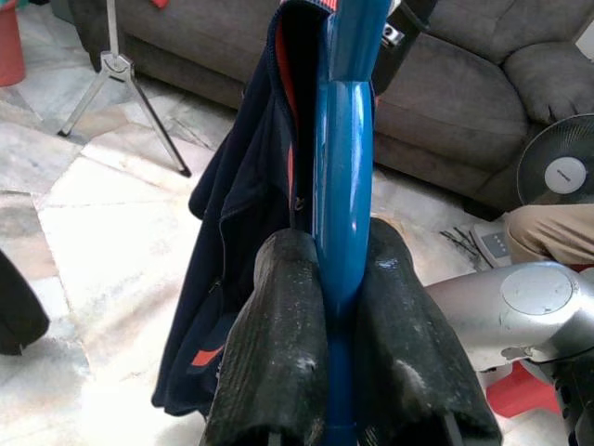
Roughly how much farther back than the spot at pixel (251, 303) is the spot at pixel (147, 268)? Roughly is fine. Something like 0.91m.
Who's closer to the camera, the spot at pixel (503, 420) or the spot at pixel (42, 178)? The spot at pixel (503, 420), by the look of it.
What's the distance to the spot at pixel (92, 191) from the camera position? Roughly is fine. 1.11m.
